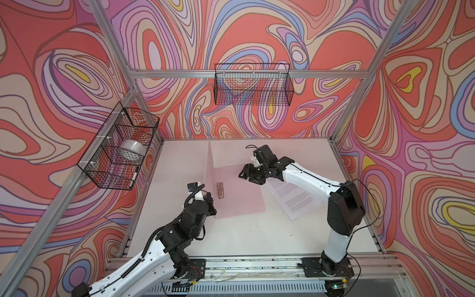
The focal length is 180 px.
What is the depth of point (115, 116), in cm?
79.1
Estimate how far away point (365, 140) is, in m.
0.966
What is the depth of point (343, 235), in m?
0.508
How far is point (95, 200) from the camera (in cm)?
70.9
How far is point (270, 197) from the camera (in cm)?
95.8
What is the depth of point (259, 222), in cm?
88.0
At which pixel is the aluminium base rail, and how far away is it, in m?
(279, 274), 0.735 m
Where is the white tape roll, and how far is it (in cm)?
(130, 149), 72.5 cm
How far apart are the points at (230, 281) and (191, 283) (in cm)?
15.3
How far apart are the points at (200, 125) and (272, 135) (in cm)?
49.7
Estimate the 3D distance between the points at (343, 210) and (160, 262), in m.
0.522
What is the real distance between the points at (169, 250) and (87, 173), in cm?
40.2
